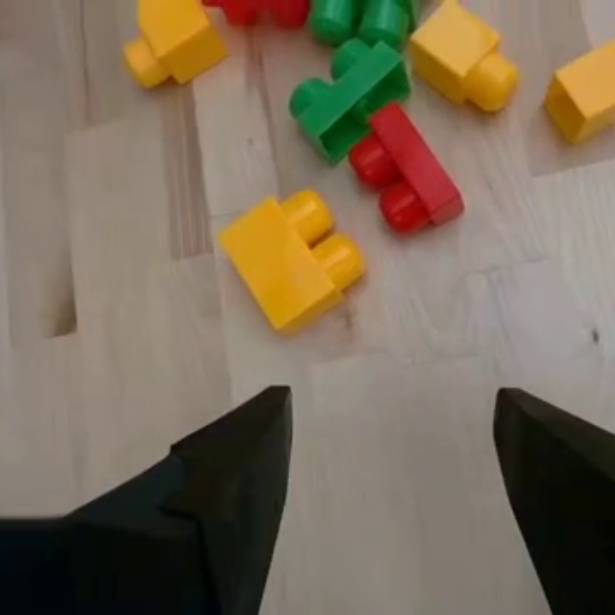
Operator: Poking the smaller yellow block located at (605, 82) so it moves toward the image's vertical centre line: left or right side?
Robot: right
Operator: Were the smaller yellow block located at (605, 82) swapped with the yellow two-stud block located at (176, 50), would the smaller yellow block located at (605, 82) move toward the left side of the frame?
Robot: yes
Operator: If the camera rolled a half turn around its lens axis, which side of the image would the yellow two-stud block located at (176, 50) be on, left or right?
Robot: right
